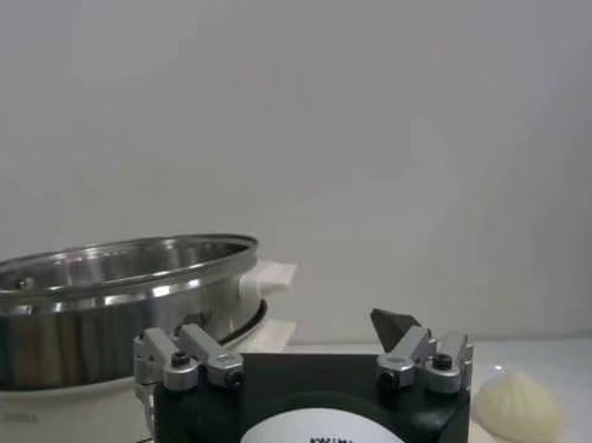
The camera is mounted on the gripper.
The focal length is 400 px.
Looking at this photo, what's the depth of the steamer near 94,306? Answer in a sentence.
Looking through the camera, the steamer near 94,306 is about 262 mm away.

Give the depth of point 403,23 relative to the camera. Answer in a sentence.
The scene depth at point 403,23 is 628 mm.

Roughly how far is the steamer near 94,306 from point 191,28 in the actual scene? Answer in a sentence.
The steamer near 94,306 and point 191,28 sit about 528 mm from each other.

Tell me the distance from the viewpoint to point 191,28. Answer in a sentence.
From the viewpoint of this photo, point 191,28 is 634 mm away.

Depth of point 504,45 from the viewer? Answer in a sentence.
Point 504,45 has a depth from the camera of 623 mm.

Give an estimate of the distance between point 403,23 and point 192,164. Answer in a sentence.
The estimated distance from point 192,164 to point 403,23 is 411 mm.

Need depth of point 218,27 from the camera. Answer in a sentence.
Point 218,27 lies at roughly 635 mm from the camera.

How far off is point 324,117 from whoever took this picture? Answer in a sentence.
Point 324,117 is at a depth of 654 mm.

